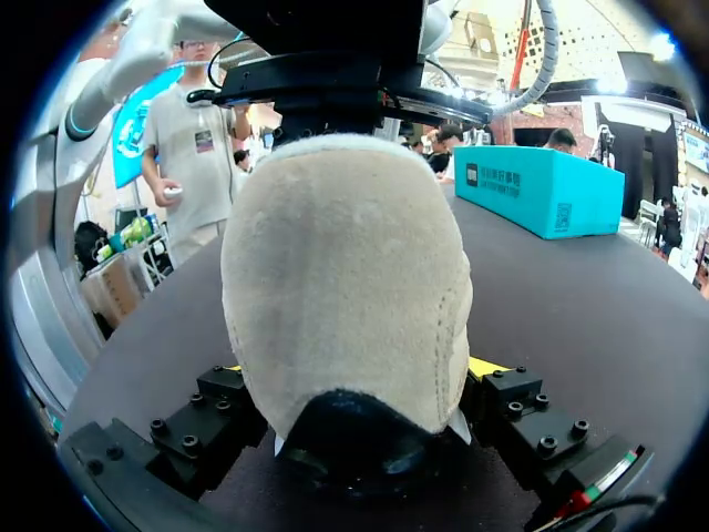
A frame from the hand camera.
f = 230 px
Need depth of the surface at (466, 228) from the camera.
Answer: 347 millimetres
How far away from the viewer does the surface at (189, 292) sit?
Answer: 247 millimetres
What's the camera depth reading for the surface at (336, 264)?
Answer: 47 millimetres
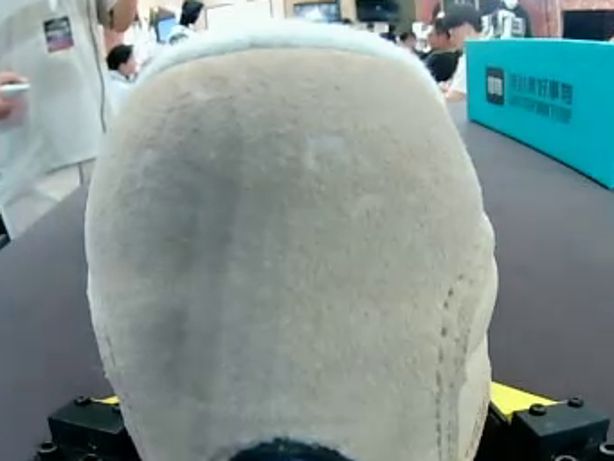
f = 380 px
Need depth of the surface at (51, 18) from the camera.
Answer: 655 millimetres
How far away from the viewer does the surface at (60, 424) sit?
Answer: 63 millimetres
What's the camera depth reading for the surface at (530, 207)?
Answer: 261 millimetres
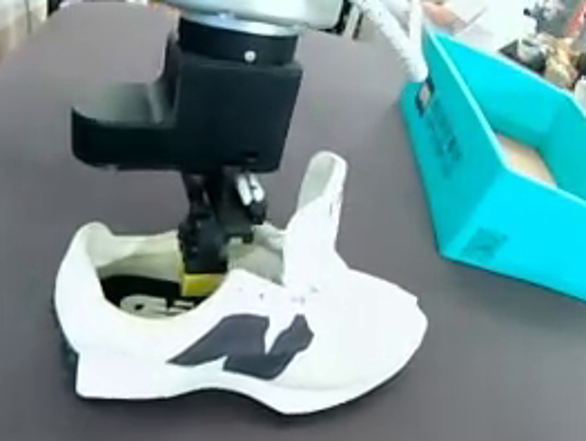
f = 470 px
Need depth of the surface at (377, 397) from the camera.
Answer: 373 millimetres
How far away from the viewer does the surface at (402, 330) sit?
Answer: 358 millimetres
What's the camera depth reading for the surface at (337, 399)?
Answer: 337 millimetres
